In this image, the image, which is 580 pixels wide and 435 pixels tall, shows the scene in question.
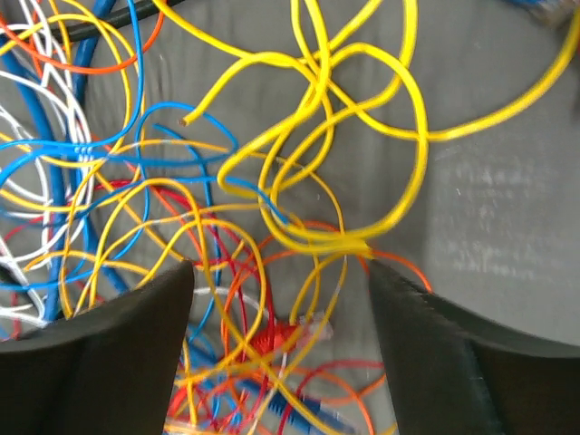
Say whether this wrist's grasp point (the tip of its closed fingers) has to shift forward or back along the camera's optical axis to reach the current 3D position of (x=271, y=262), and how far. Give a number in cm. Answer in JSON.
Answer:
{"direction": "forward", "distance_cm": 2.1}

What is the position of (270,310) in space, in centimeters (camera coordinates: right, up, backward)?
(-0.9, -4.4, -17.2)

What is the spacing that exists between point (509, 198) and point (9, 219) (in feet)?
0.85

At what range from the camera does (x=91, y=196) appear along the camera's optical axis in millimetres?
175

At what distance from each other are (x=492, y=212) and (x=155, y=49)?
0.16 metres

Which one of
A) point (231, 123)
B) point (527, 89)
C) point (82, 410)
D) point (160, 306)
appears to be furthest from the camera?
point (231, 123)

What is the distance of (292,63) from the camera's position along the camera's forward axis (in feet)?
0.48

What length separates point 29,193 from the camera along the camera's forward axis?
0.642ft

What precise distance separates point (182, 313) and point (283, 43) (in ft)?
0.38

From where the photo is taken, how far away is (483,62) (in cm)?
13.1

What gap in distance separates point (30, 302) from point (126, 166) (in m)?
0.12

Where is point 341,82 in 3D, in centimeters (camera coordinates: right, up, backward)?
(2.1, 5.6, -14.5)

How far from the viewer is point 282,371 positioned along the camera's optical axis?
0.17m

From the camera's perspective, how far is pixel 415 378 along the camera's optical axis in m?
0.10

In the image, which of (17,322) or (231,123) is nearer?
(231,123)

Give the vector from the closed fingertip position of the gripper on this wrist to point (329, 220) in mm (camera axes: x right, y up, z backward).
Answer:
(21, 20, -9)

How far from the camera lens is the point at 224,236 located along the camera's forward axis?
172 millimetres

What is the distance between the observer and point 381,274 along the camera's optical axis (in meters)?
0.13

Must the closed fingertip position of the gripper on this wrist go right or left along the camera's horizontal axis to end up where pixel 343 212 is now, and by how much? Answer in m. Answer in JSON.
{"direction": "right", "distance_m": 0.027}

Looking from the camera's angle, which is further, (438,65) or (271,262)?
(271,262)

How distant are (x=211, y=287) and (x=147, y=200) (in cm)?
5.4

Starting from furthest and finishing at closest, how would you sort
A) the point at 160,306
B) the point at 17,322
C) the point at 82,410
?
the point at 17,322
the point at 160,306
the point at 82,410

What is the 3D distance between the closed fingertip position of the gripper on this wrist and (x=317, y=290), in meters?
0.03

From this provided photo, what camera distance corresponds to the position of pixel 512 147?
135 mm

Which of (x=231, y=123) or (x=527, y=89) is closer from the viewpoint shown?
(x=527, y=89)

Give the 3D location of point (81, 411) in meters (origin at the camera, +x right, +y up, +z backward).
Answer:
(-0.040, -0.037, -0.067)

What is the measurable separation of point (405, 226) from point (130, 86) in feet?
0.46
